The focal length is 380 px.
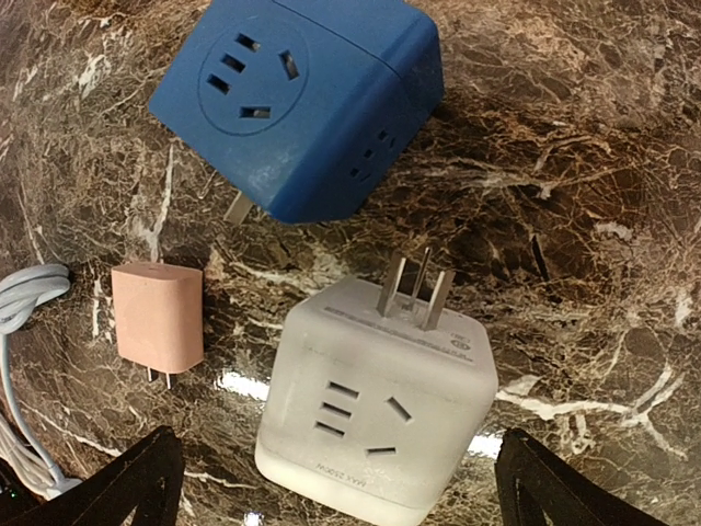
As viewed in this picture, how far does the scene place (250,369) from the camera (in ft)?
0.532

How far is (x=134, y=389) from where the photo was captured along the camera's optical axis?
7.50 inches

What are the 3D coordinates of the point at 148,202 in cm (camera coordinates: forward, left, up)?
(16.7, 9.5, 3.0)

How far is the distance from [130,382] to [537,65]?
0.836ft

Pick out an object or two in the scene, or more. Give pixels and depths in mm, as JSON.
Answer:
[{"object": "blue cube-shaped socket adapter", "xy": [296, 104], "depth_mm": 78}, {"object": "white cube-shaped socket adapter", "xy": [378, 400], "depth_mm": 84}, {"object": "small pink rectangular charger", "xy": [159, 316], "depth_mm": 140}]

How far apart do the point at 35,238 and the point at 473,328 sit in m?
0.279

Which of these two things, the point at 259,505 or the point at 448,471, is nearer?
the point at 448,471

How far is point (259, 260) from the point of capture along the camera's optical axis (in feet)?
0.502

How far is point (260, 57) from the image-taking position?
7.9 centimetres

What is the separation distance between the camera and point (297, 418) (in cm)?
9.1

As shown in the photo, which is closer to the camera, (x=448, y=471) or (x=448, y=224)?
(x=448, y=471)

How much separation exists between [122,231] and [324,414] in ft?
0.497

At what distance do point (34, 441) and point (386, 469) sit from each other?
0.328m

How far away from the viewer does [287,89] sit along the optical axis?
0.256 ft

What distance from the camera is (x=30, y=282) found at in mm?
158

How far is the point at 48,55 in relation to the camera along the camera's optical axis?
7.30 inches

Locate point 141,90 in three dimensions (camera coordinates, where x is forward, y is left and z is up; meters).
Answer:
(0.161, 0.102, 0.090)

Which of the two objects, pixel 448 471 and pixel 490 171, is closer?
pixel 448 471
